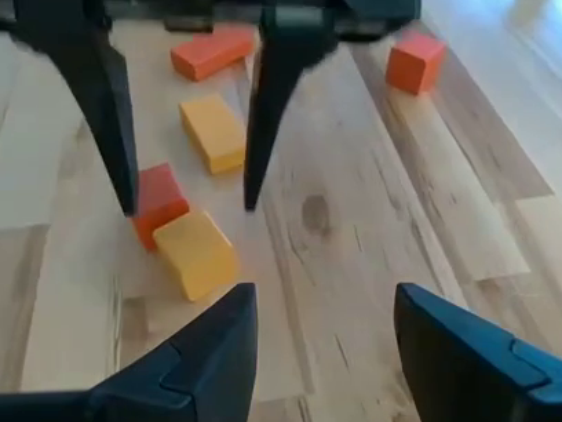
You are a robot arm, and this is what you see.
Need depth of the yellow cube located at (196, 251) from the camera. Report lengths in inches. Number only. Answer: 8.7
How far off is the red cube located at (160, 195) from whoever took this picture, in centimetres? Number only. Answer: 23.6
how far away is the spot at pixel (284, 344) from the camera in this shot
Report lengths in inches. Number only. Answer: 8.5
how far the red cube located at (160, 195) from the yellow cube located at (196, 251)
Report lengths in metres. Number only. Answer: 0.039
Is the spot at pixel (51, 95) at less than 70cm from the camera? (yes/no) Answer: Yes.
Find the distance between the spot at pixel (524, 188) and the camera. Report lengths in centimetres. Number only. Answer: 28.2
